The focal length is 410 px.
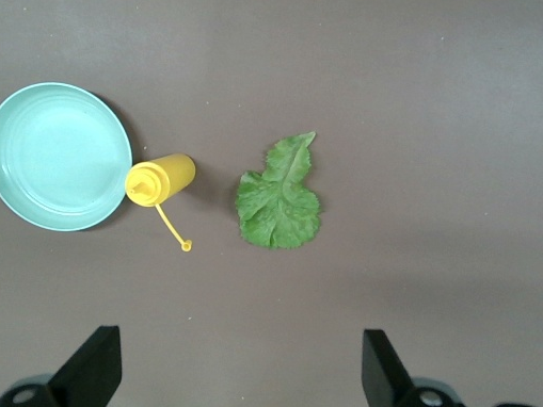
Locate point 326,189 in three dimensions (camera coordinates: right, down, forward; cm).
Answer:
(7.6, -2.0, 56.8)

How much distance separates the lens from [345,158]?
557mm

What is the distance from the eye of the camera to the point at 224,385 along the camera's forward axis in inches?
25.08

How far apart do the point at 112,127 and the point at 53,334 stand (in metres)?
0.331

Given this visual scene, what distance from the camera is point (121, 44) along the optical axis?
21.00 inches

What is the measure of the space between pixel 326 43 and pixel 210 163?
0.726ft

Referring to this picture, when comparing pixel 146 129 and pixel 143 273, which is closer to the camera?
pixel 146 129

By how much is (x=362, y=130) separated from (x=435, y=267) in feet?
0.731

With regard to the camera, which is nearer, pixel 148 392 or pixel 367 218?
pixel 367 218

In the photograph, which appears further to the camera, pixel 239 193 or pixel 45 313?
pixel 45 313

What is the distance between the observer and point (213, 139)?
0.557 metres

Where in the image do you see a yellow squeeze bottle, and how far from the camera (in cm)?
[162,180], 42.4 cm

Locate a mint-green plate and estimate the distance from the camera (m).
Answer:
(57,155), 0.562 m

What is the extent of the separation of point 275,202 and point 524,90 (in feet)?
1.178

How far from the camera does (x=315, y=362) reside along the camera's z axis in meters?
0.624

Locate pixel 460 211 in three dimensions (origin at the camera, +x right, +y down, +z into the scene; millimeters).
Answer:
(260, 11, 567)

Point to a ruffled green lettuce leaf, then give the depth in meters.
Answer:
[280,196], 0.561 meters

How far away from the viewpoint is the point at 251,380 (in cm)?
63.4

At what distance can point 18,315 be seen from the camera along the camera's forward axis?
62.2cm

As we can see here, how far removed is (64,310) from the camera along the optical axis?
2.028 ft
